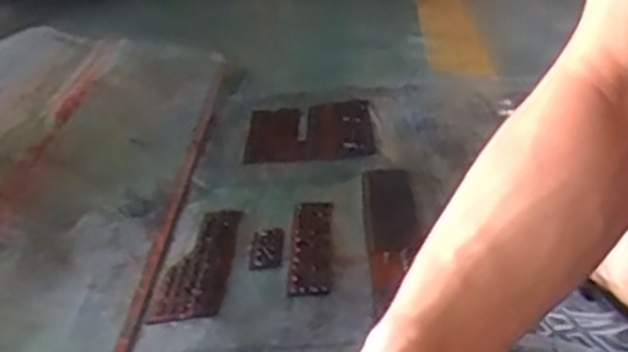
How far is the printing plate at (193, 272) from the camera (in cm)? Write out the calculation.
Edges: (222, 210), (179, 320)
Real size: about 12.9 cm
Apparent size = sqrt((222 - 179)^2 + (320 - 210)^2) = 118 px
Focal length: about 810 px
Depth = focal length * real size / apparent size = 810 * 12.9 / 118 = 88.6 cm
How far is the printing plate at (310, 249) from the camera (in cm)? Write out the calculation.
Edges: (310, 202), (310, 296)
Real size: about 10.3 cm
Apparent size = 296 - 202 = 94 px
Depth = focal length * real size / apparent size = 810 * 10.3 / 94 = 88.8 cm
